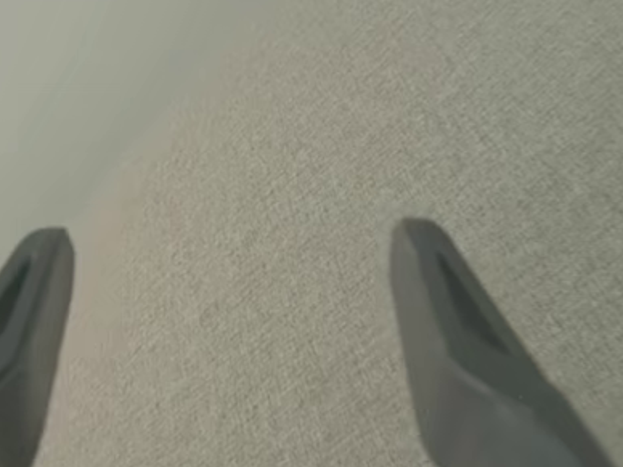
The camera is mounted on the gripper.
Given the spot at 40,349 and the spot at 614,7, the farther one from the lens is the spot at 614,7.
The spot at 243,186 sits 34.7cm from the camera.
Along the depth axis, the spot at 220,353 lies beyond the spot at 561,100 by 6.6cm.
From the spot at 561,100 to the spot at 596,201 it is 3.7cm.
